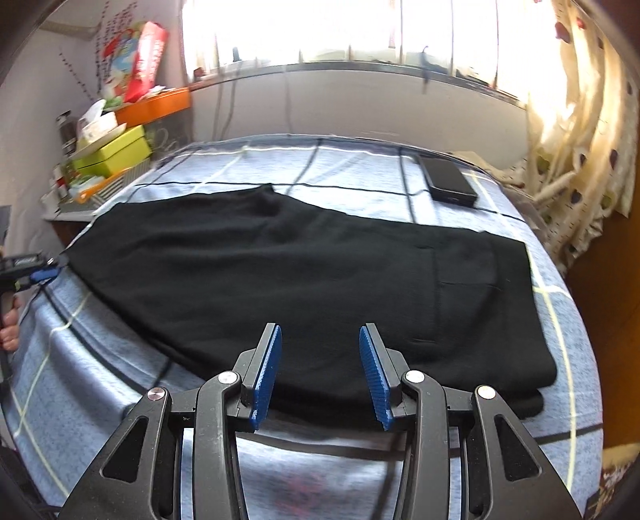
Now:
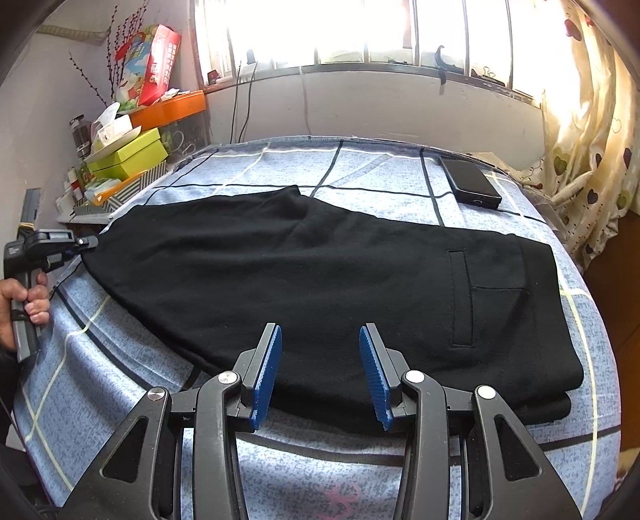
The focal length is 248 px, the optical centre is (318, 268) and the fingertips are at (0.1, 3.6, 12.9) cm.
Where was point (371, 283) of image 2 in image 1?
[337, 277]
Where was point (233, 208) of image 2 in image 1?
[209, 206]
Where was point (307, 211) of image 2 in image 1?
[279, 208]
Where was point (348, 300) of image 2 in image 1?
[314, 293]
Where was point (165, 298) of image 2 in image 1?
[142, 292]
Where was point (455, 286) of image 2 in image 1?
[421, 281]
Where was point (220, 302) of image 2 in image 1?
[193, 296]
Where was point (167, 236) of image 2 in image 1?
[147, 232]
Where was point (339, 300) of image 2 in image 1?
[305, 294]
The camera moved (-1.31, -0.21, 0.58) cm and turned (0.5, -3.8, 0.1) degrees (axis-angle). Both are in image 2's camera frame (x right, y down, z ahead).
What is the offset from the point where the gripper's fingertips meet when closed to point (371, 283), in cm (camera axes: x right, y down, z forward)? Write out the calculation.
In image 1: (337, 277)
Lens distortion: too large to triangulate
Depth by eye: about 18.6 cm
Right of the camera = (x - centre x) * depth / focal length = (371 - 318) * 18.6 / 248 = 4.0 cm
Down from the camera = (y - centre y) * depth / focal length = (283 - 268) * 18.6 / 248 = 1.1 cm
From the fingertips = (right, down, depth) - fingertips = (4.0, 1.1, 18.6) - (0.1, 3.6, 12.9) = (3.9, -2.5, 5.7) cm
Would the fingertips close on that exact spot? no
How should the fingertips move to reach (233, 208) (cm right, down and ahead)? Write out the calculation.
In image 1: (209, 206)
Lens distortion: small
Corrected for the turn = (209, 206) rotated by (-0.5, 3.8, -0.1) degrees = (228, 210)
Disparity in x = 228 - 233 = -5 px, too small to triangulate
Depth by eye: about 29.9 cm
Right of the camera: about -11.1 cm
Down from the camera: about -7.7 cm
From the fingertips = (right, down, depth) - fingertips = (-11.1, -7.7, 29.9) - (0.1, 3.6, 12.9) = (-11.2, -11.3, 17.0) cm
Would the fingertips close on that exact spot? no
